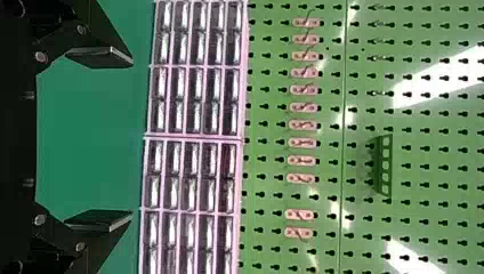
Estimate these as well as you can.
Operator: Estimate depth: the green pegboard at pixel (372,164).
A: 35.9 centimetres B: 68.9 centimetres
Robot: B
